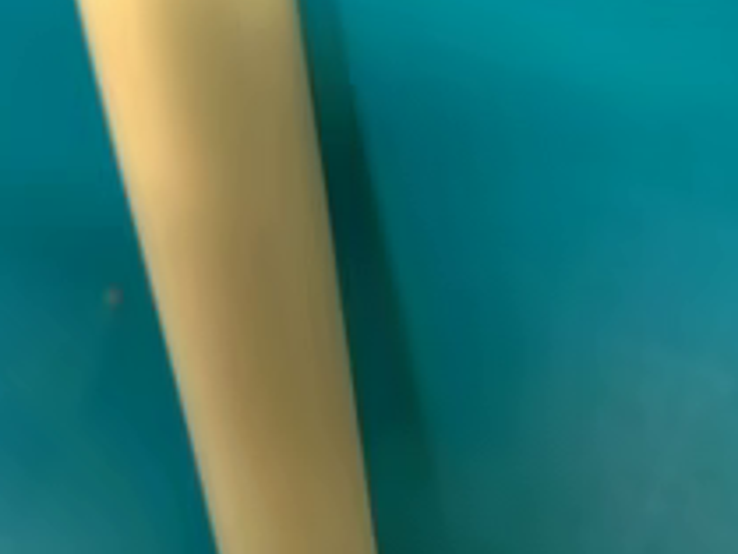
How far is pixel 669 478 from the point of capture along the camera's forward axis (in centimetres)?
10.5

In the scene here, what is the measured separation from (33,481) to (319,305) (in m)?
0.033

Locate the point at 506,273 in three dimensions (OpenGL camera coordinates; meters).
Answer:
(0.013, 0.000, -0.106)

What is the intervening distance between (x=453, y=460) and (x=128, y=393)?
0.030 m

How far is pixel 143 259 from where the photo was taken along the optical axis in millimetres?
106

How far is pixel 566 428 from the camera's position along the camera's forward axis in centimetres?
10.5

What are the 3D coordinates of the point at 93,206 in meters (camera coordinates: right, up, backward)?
(-0.026, 0.007, -0.107)

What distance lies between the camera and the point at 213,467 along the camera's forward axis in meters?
0.094

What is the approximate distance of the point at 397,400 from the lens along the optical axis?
0.344ft

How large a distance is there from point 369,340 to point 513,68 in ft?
0.094

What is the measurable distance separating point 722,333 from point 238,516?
1.85 inches

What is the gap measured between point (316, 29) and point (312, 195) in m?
0.019

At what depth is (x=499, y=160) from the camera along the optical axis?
4.20 inches

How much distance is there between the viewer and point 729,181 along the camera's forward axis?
0.107 metres

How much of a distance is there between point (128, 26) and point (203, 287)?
22 mm

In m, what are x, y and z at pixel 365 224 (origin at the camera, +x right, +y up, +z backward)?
(0.000, 0.005, -0.106)

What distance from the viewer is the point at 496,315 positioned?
106 mm

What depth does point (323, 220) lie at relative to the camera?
0.097 meters
